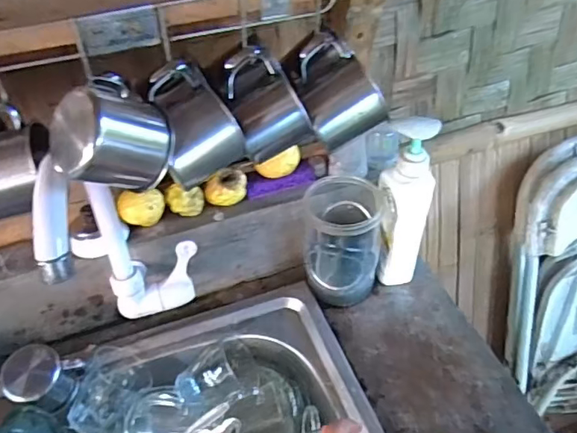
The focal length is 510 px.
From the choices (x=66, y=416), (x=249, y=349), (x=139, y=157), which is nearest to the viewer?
(x=139, y=157)

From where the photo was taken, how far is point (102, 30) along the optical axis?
38.2 cm

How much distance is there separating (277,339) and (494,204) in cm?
45.8

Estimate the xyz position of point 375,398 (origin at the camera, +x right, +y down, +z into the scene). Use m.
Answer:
(0.099, 0.210, 0.590)

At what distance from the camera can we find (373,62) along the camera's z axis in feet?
2.27

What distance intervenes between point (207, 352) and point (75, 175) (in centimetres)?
36.2

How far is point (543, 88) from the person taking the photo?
32.65 inches

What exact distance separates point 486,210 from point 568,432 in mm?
731

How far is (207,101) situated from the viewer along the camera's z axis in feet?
1.30

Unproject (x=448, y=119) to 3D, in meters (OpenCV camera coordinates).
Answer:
(0.244, -0.148, 0.790)

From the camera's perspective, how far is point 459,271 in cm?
92.5

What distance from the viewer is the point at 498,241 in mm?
914

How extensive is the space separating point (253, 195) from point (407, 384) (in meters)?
0.30

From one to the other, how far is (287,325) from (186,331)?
134 mm

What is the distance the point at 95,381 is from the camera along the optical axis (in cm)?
59.1

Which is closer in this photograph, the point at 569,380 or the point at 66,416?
the point at 66,416

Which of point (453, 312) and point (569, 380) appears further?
point (569, 380)

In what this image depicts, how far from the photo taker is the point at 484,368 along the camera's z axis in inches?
23.92

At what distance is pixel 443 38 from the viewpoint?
0.72 meters

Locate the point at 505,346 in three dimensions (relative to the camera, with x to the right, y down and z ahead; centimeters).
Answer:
(41.2, 24.6, 98.4)

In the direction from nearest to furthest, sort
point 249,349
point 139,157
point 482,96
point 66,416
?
point 139,157
point 66,416
point 249,349
point 482,96

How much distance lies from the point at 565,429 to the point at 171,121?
1276mm

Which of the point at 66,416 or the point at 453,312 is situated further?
the point at 453,312
